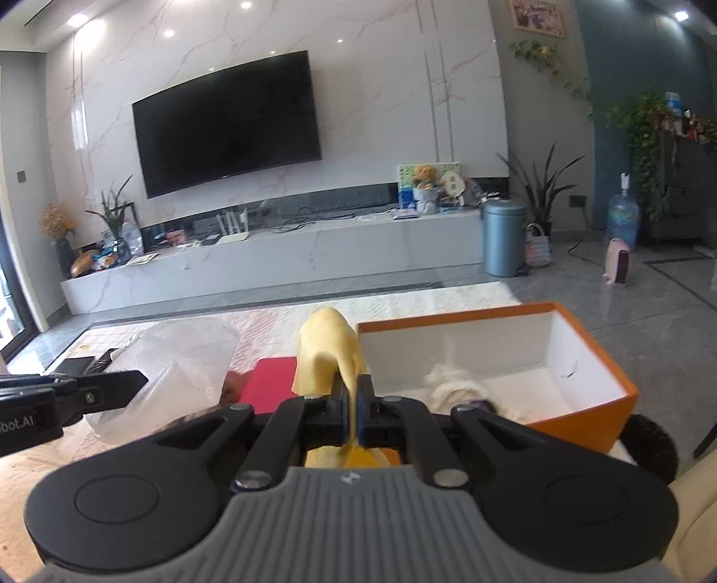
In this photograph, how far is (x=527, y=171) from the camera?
73.54 inches

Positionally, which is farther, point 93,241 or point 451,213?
point 93,241

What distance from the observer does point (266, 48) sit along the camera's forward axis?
153.7cm

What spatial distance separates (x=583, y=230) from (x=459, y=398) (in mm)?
2401

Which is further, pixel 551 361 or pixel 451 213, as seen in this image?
pixel 451 213

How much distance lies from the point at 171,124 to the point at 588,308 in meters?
2.519

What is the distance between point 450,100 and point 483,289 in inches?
61.44

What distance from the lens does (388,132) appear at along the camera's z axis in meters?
1.797

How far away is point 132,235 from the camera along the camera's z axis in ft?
6.540

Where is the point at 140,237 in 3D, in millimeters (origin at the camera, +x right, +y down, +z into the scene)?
(-1534, -470, 2016)

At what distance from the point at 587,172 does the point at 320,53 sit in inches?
77.13

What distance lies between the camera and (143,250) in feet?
6.781

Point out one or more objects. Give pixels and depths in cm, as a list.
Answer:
- open orange box [596, 426]: 24.6 cm
- yellow cloth [330, 354]: 13.6 cm

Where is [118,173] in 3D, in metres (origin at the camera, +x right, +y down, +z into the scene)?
(-1.686, -0.931, 1.826)

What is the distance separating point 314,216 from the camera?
6.665 feet

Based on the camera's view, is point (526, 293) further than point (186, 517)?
Yes

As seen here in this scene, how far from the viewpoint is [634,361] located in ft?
3.032

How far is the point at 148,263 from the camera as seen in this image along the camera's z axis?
186.6 centimetres
